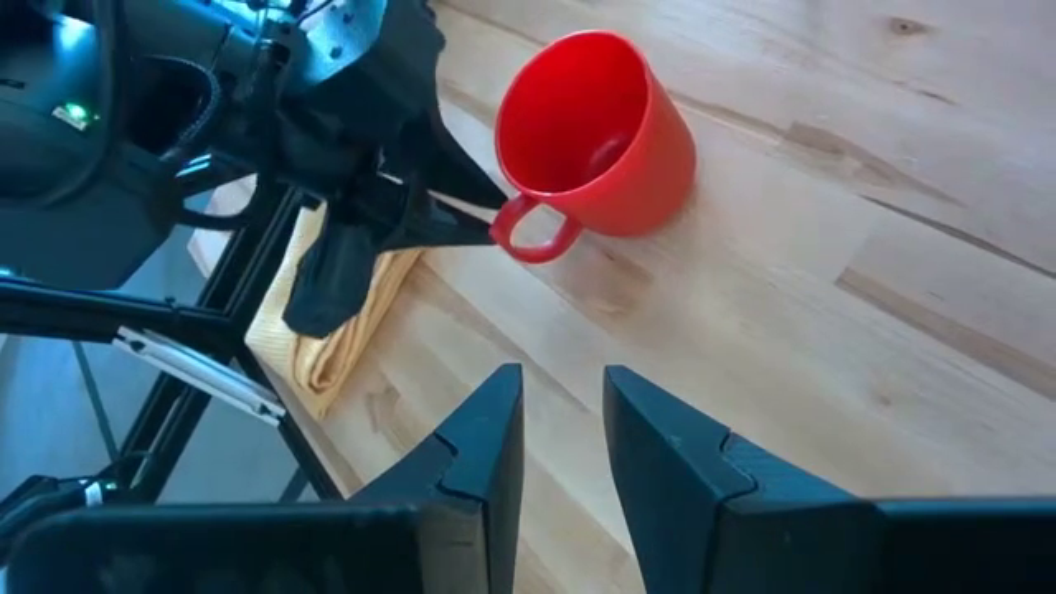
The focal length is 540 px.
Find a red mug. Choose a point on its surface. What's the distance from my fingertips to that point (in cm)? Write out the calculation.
Where the fingertips would meet: at (579, 389), depth ≈ 10.9 cm
Red mug: at (596, 149), depth ≈ 33.2 cm
Forward = object depth − fingertip depth = 33.2 − 10.9 = 22.3 cm
Right of the fingertips ≈ 3.2 cm
Down from the fingertips ≈ -11.0 cm
Distance = √(forward² + right² + down²) = √(22.3² + 3.2² + (-11.0)²) = 25.1 cm
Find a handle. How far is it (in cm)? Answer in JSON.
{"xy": [537, 254], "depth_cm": 33.1}
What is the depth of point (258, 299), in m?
0.519
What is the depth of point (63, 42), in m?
0.161
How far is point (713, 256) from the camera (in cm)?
29.9
